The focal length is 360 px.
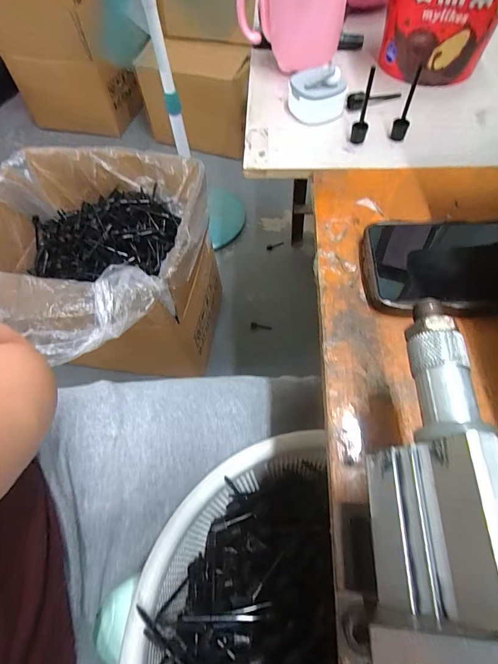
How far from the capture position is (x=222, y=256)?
1216mm

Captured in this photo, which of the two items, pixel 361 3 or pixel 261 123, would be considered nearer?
pixel 261 123

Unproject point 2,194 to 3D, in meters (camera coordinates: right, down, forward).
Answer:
(-0.532, -0.296, 0.783)

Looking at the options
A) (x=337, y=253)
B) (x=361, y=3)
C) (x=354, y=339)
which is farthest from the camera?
(x=361, y=3)

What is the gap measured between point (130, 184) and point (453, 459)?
0.886 m

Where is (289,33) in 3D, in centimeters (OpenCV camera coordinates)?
(4.8, -34.9, 41.3)

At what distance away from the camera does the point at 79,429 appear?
0.341 meters

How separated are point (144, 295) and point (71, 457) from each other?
0.316 metres

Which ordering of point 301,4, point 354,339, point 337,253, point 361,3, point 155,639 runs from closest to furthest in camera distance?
point 354,339, point 337,253, point 155,639, point 301,4, point 361,3

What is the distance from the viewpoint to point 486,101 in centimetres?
36.8

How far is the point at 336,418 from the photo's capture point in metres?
0.214

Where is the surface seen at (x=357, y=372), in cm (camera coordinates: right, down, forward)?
(6.9, 2.5, 22.5)

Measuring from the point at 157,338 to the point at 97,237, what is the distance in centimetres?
25.3

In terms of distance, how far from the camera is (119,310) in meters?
0.573

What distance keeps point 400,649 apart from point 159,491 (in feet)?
0.963

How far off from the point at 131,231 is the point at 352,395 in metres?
0.702

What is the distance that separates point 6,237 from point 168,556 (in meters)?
0.781

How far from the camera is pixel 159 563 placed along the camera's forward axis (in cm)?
33.8

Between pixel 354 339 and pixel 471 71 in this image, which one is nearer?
pixel 354 339

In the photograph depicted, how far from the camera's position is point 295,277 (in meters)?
1.161

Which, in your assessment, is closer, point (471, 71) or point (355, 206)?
point (355, 206)

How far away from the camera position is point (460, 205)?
290mm

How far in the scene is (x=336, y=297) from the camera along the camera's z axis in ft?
0.836
